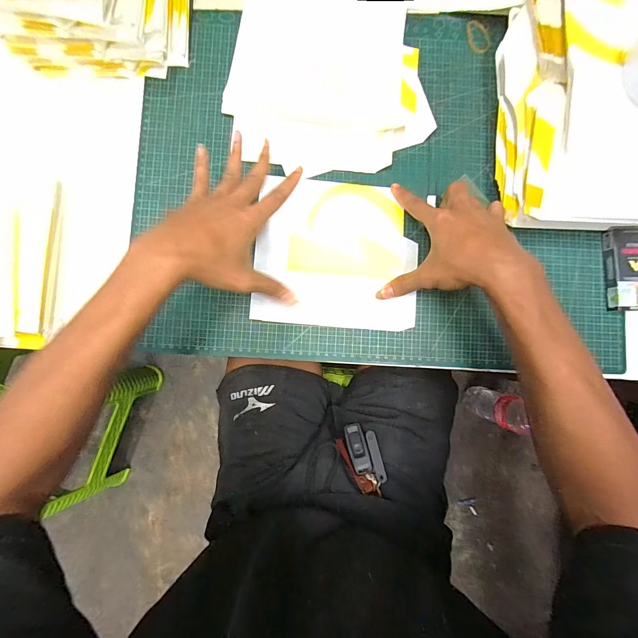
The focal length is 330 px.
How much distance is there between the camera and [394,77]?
15.81 inches

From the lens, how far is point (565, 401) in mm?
278

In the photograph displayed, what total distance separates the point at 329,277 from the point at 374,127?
19.1 centimetres

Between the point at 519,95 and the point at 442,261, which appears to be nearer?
the point at 442,261

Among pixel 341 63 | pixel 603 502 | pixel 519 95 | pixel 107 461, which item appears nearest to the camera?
pixel 603 502

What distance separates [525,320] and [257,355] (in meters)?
0.27

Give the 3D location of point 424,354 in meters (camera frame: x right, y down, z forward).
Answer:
(0.123, 0.041, 0.387)

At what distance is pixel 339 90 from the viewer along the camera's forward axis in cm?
40.6

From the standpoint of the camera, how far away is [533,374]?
0.30m

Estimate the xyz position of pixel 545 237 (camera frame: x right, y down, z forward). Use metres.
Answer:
(0.280, -0.101, 0.409)

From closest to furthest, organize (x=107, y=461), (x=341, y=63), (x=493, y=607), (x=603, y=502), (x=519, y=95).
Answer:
(x=603, y=502)
(x=519, y=95)
(x=341, y=63)
(x=107, y=461)
(x=493, y=607)

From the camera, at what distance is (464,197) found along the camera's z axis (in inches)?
13.97

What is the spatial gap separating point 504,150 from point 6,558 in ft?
1.90

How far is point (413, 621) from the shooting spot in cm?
30.0

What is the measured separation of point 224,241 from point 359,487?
35.8cm

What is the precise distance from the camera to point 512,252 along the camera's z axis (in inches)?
11.39

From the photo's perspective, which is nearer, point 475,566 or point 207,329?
point 207,329

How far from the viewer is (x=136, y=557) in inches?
41.21

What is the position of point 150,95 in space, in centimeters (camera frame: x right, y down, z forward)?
(-20.8, -27.6, 40.7)

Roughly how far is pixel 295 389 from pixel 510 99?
45.5 centimetres

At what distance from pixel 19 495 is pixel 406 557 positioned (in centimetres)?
34.6

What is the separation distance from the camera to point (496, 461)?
1034 mm
